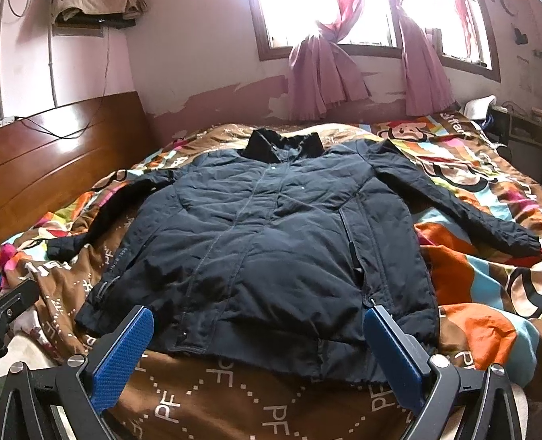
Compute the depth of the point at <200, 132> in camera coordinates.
That's 131.5 cm.

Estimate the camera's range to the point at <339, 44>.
Looks like 117.9 cm.

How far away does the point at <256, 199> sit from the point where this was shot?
Its depth is about 48.7 cm.

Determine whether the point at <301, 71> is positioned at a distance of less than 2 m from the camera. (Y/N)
Y

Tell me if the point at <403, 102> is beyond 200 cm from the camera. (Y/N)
N

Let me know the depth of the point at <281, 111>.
144.2 cm, roughly.

